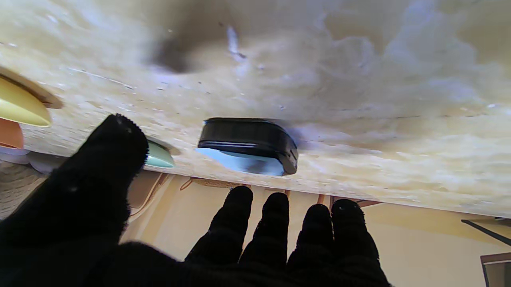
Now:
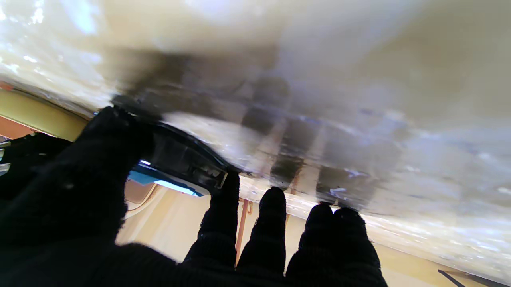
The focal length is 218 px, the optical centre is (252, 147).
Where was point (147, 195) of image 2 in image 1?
[146, 198]
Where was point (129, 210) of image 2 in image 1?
[131, 215]
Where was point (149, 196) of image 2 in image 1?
[148, 199]
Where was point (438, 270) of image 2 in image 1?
[462, 220]
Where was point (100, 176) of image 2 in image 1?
on the gripper
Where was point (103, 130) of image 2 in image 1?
on the gripper
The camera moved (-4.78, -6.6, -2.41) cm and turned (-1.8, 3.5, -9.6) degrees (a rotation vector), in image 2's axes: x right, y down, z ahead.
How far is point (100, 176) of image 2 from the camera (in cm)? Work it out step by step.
In image 1: it moves with the camera, so can't triangulate
Depth: about 6.2 cm
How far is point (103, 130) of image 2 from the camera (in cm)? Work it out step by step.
In image 1: it moves with the camera, so can't triangulate
Depth: about 7.4 cm
